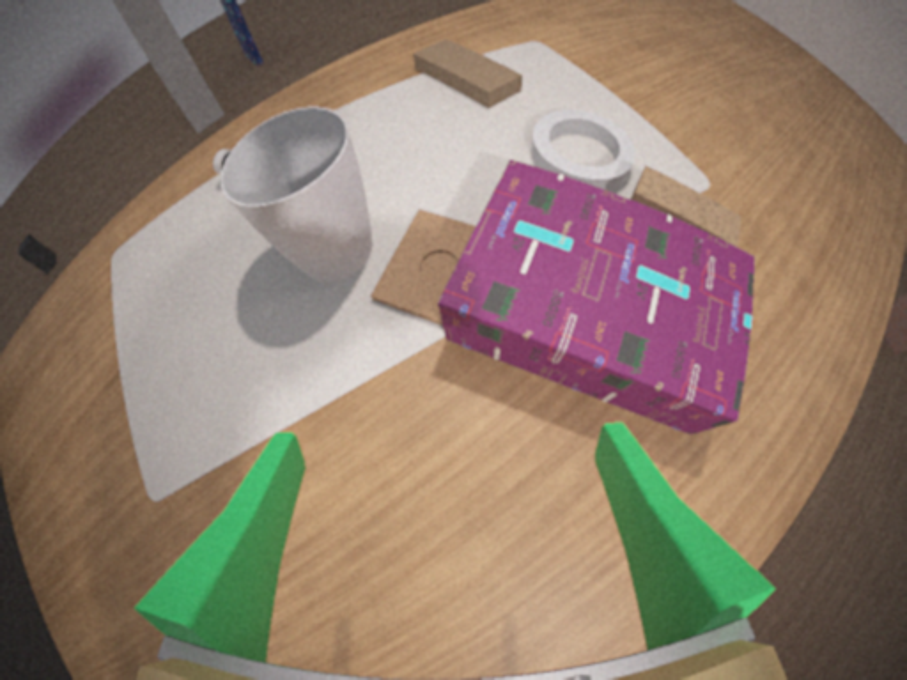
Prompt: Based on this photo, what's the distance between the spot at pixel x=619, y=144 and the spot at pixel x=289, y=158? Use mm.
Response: 321

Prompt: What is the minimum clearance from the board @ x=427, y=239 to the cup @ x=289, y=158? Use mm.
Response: 22

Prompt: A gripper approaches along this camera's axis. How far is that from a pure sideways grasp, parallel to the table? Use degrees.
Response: 70

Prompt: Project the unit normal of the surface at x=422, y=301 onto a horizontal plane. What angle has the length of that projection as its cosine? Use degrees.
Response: 89

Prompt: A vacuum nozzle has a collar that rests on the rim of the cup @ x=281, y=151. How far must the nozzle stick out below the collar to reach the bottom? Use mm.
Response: 124

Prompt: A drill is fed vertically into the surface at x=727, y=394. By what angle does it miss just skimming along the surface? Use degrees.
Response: 90

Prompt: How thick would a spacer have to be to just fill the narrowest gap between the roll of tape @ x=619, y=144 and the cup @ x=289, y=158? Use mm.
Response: 175

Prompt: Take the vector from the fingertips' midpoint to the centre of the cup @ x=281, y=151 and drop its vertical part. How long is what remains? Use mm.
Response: 228

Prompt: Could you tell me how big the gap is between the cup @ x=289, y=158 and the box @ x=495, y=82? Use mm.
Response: 204

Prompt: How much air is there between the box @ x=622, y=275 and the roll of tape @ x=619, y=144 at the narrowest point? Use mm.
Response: 50

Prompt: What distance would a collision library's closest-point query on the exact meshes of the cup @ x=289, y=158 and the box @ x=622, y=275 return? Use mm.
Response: 87

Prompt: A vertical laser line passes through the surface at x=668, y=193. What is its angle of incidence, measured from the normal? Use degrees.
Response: 0

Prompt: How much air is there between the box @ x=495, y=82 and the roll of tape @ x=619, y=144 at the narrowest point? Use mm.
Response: 70

